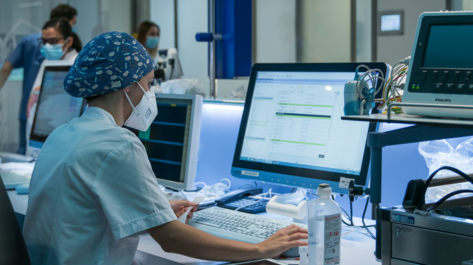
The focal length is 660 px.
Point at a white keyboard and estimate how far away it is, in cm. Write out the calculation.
Pixel: (238, 225)
Edge pixels: (190, 220), (305, 228)
Size in pixels = √((305 − 190)² + (228 − 220)²) = 115 px
True size ≈ 38.4 cm
Distance from the camera = focal length × true size ÷ size in pixels = 660 × 38.4 ÷ 115 = 220.4 cm
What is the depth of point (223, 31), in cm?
318.9
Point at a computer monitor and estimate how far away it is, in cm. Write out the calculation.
Pixel: (301, 128)
Edge pixels: (247, 93), (367, 167)
Size in pixels = √((367 − 247)² + (167 − 93)²) = 141 px
True size ≈ 49.4 cm
Distance from the camera = focal length × true size ÷ size in pixels = 660 × 49.4 ÷ 141 = 231.2 cm
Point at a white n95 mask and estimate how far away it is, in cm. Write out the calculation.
Pixel: (143, 111)
Edge pixels: (137, 129), (149, 91)
Size in pixels = √((149 − 137)² + (129 − 91)²) = 40 px
True size ≈ 13.4 cm
Distance from the camera = focal length × true size ÷ size in pixels = 660 × 13.4 ÷ 40 = 221.1 cm
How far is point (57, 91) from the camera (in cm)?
323.4
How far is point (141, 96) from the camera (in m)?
2.135
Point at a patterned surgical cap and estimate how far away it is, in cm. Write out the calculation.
Pixel: (107, 65)
Edge pixels: (64, 85), (145, 49)
Size in pixels = √((145 − 64)² + (85 − 49)²) = 89 px
True size ≈ 26.8 cm
Distance from the camera = focal length × true size ÷ size in pixels = 660 × 26.8 ÷ 89 = 198.7 cm
